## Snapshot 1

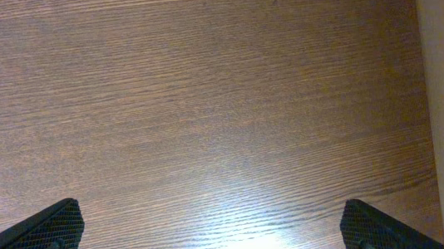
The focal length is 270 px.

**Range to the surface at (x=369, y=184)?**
13.6in

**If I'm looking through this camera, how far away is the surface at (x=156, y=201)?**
11.2in

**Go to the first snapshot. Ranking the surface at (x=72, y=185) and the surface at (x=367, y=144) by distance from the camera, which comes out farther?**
the surface at (x=367, y=144)

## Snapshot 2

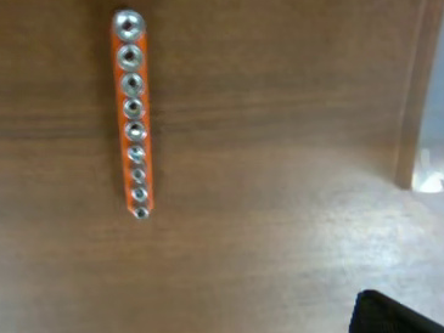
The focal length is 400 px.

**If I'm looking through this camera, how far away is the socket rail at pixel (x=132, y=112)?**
8.6in

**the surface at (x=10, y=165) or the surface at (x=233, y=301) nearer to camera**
the surface at (x=10, y=165)

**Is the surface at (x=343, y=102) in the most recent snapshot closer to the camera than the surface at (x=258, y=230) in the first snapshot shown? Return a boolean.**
true

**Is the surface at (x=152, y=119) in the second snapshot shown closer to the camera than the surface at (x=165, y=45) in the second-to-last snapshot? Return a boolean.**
true

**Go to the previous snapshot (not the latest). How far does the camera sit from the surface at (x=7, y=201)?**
9.9in

